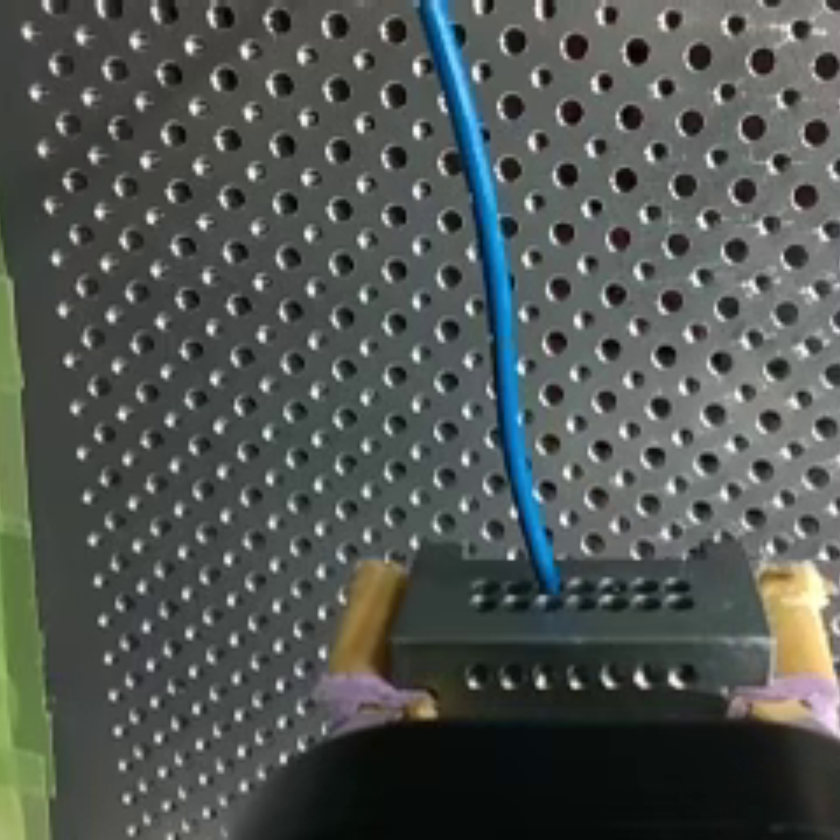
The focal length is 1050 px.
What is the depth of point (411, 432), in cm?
40.5
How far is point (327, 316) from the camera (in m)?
0.391
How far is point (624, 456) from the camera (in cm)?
39.5
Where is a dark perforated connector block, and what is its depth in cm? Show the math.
Position in the image: (631, 645)
Endpoints: (393, 631), (768, 631)
Size in pixels = 768 - 393 = 375 px
Real size ~ 4.1 cm
Distance from the camera = focal length * real size / size in pixels = 1050 * 4.1 / 375 = 11.5 cm
